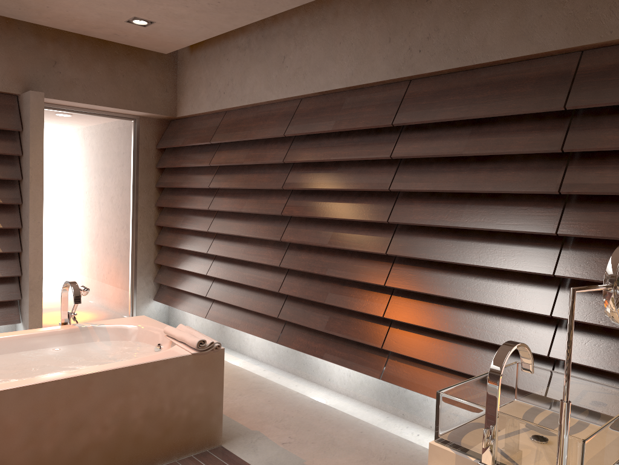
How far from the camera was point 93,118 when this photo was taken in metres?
4.89

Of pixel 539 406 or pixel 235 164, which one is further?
pixel 235 164

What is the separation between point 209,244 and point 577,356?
3.10 metres

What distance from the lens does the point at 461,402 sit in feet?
4.06

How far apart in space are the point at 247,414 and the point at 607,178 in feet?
7.36

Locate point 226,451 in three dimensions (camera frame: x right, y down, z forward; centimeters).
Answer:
(-41, 108, 265)

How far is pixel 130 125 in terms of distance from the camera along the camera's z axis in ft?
16.8

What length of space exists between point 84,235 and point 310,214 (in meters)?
2.42

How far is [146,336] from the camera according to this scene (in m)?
3.04

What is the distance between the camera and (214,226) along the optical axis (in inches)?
180

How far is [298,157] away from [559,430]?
115 inches

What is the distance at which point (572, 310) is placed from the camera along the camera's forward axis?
1.01m

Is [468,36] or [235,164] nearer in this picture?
[468,36]

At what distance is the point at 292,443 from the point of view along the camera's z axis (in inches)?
109

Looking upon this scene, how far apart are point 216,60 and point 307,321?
2.41m

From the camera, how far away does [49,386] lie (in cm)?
214

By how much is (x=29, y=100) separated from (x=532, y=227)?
364cm

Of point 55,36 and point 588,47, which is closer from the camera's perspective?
point 588,47

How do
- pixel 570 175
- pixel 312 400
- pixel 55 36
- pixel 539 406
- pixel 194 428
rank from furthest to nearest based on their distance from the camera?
pixel 55 36, pixel 312 400, pixel 194 428, pixel 570 175, pixel 539 406

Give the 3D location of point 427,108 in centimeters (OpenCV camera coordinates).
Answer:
(66, -70, 300)

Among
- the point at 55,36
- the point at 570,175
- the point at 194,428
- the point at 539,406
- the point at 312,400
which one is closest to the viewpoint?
the point at 539,406

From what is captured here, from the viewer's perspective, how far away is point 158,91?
4997 millimetres

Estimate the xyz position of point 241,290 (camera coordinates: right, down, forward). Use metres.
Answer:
(-0.55, 0.48, 4.37)
